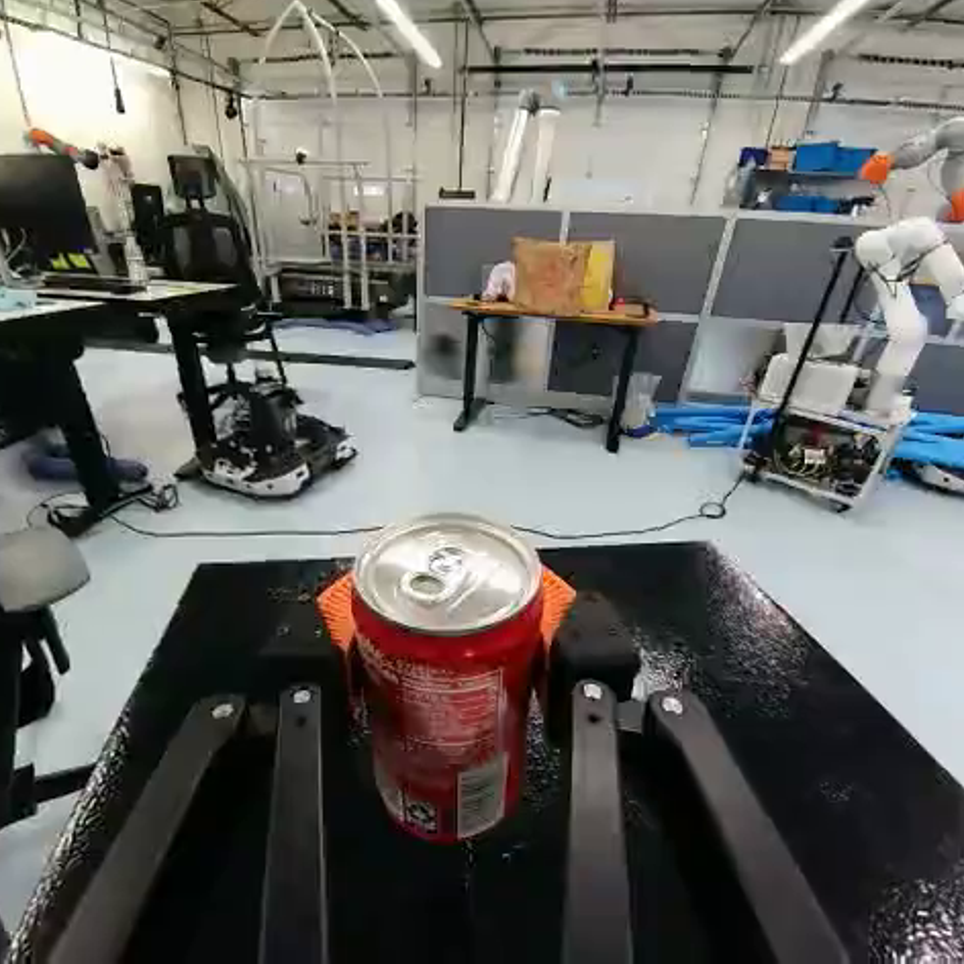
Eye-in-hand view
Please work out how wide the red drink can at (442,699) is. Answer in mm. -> Roughly 47 mm.
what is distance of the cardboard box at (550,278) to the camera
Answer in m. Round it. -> 2.26 m or so.
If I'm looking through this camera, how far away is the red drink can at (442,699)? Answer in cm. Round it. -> 14 cm.
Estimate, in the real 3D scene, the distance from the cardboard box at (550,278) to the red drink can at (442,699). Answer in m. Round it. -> Just about 2.43 m.
